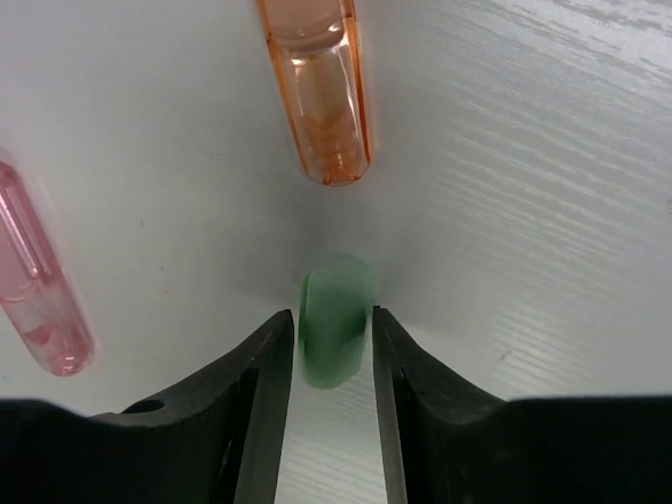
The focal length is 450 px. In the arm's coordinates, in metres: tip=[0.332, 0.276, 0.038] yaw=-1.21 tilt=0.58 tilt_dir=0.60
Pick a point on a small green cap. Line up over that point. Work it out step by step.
Small green cap: at (334, 325)
Going straight down, the gripper lands at: (333, 315)
Gap right in the picture: about 0.001 m
Gap up in the picture: about -0.004 m
Picture right, in the arm's axes = (cos(yaw), sin(yaw)) = (cos(-1.21), sin(-1.21)) = (0.353, -0.936)
Picture up, in the arm's axes = (-sin(yaw), cos(yaw)) = (0.936, 0.353)
Move = gap right * picture right + gap up * picture up = 0.001 * (0.353, -0.936) + (-0.004) * (0.936, 0.353) = (-0.003, -0.002) m
New position = tip + move = (0.332, 0.276) + (-0.003, -0.002) = (0.329, 0.274) m
Distance to move = sqrt((-0.003)^2 + (-0.002)^2) = 0.004 m
Lined up already (within 0.02 m)? 0.004 < 0.02, so yes
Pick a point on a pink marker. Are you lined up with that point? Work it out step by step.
Pink marker: at (31, 280)
Going straight down, the gripper lands at: (333, 315)
Gap right in the picture: about -0.115 m
Gap up in the picture: about 0.007 m
Picture right, in the arm's axes = (cos(yaw), sin(yaw)) = (cos(-1.21), sin(-1.21)) = (0.353, -0.936)
Picture up, in the arm's axes = (-sin(yaw), cos(yaw)) = (0.936, 0.353)
Move = gap right * picture right + gap up * picture up = -0.115 * (0.353, -0.936) + 0.007 * (0.936, 0.353) = (-0.034, 0.110) m
New position = tip + move = (0.332, 0.276) + (-0.034, 0.110) = (0.298, 0.386) m
Distance to move = sqrt((-0.034)^2 + 0.110^2) = 0.115 m
Lined up (within 0.02 m)? 0.115 >= 0.02, so no
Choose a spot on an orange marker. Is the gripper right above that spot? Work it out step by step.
Orange marker: at (317, 78)
Going straight down, the gripper lands at: (333, 315)
Gap right in the picture: about -0.002 m
Gap up in the picture: about 0.074 m
Picture right, in the arm's axes = (cos(yaw), sin(yaw)) = (cos(-1.21), sin(-1.21)) = (0.353, -0.936)
Picture up, in the arm's axes = (-sin(yaw), cos(yaw)) = (0.936, 0.353)
Move = gap right * picture right + gap up * picture up = -0.002 * (0.353, -0.936) + 0.074 * (0.936, 0.353) = (0.069, 0.028) m
New position = tip + move = (0.332, 0.276) + (0.069, 0.028) = (0.401, 0.304) m
Distance to move = sqrt(0.069^2 + 0.028^2) = 0.074 m
Lined up (within 0.02 m)? 0.074 >= 0.02, so no
